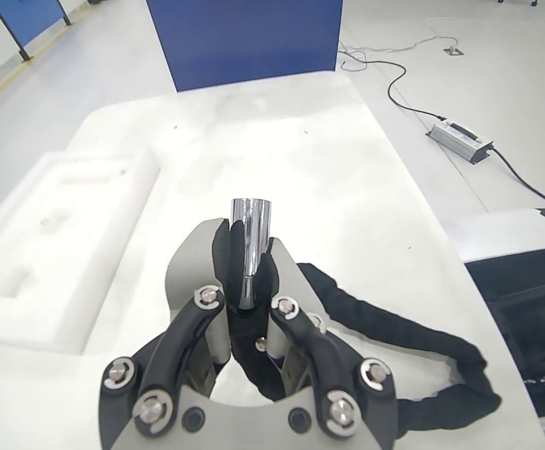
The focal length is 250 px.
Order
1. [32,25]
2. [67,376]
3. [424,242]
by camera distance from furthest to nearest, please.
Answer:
[32,25] → [424,242] → [67,376]

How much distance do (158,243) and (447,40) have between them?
295.0cm

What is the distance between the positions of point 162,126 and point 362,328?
1.641 ft

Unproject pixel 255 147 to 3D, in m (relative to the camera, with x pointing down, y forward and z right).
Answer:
(-0.130, 0.429, -0.030)

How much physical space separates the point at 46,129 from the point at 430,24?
3.487 metres

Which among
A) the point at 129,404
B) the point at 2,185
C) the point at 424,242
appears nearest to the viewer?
the point at 129,404

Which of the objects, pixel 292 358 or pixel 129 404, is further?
pixel 292 358

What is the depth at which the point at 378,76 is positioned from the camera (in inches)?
72.99

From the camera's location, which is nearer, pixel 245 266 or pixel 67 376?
pixel 245 266

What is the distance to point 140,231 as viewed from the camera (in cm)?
32.9

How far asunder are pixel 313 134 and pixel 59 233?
0.410 meters

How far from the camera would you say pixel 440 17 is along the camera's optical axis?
2541 millimetres

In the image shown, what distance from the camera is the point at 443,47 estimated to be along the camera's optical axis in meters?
2.104

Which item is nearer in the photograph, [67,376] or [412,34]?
[67,376]

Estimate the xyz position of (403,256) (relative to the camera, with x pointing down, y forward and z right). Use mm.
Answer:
(36, 286, 146)

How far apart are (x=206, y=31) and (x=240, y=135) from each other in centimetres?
29.9

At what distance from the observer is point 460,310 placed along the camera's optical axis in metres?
0.245

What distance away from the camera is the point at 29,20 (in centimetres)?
301.0

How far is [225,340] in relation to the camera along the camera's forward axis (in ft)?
0.283

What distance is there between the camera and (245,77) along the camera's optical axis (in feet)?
2.074

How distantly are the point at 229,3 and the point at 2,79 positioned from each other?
13.509 feet

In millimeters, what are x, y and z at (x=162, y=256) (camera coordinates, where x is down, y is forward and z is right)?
(40, 301, -138)

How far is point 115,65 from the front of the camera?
7.774 feet
